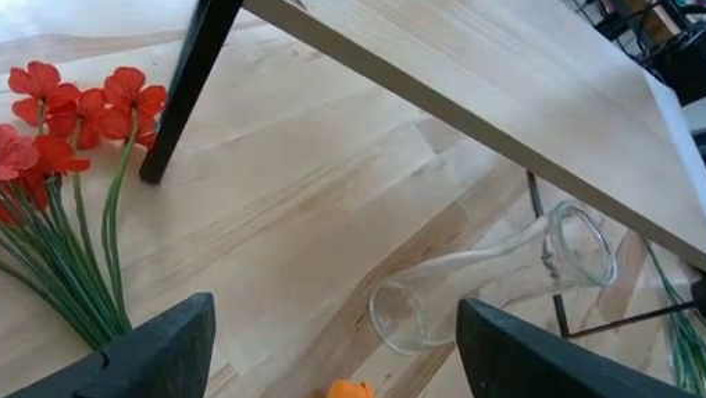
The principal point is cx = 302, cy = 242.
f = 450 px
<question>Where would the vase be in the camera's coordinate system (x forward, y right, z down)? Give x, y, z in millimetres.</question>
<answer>[238, 134, 9]</answer>
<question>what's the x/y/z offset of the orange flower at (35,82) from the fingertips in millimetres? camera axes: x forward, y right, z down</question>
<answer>[137, -158, -107]</answer>
